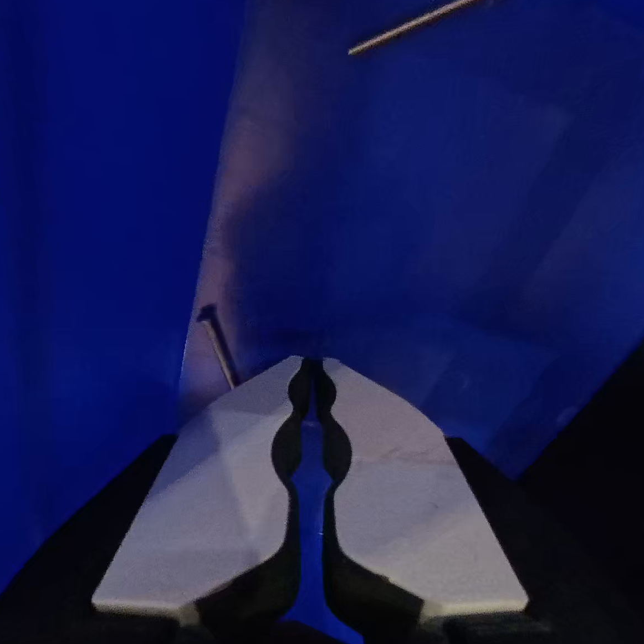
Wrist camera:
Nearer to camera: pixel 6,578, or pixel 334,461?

The nearer one is pixel 6,578.

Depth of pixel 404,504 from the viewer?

Maybe 7.4 cm.

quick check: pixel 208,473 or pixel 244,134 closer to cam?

Looks like pixel 208,473.

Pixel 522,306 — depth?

Roughly 13.7 cm from the viewpoint.

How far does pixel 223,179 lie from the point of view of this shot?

Roughly 12.2 cm from the viewpoint.

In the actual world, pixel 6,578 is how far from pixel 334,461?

The distance is about 6.6 cm.

